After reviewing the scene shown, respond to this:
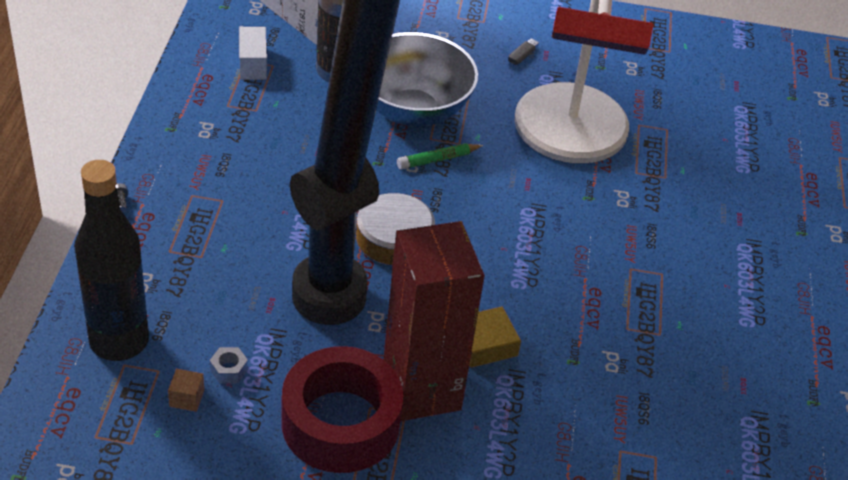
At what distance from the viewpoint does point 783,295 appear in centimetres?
146.3

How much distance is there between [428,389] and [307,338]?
0.16m

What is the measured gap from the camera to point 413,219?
1.45 m

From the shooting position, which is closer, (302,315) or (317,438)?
(317,438)

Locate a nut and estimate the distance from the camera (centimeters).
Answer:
(228, 357), 132.8 centimeters

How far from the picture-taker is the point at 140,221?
145.9cm

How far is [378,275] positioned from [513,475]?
0.927 feet

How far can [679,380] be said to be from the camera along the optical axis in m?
1.37

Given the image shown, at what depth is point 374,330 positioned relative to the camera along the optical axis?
1.38 meters

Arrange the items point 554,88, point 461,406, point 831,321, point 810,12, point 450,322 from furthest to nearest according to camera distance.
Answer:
point 810,12 → point 554,88 → point 831,321 → point 461,406 → point 450,322

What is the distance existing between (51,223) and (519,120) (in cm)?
104.8

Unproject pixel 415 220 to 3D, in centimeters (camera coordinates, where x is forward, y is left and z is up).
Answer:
(144.6, 0.9, 2.1)

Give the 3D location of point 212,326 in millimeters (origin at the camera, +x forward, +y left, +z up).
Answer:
(1365, 217, -89)

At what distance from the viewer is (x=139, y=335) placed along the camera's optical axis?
1.32m

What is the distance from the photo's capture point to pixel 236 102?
1611 millimetres

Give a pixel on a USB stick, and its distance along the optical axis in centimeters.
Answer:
[522,52], 171.0 centimeters

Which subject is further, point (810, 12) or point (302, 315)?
point (810, 12)

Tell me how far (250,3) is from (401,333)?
26.71 inches

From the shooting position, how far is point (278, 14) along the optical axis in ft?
5.70
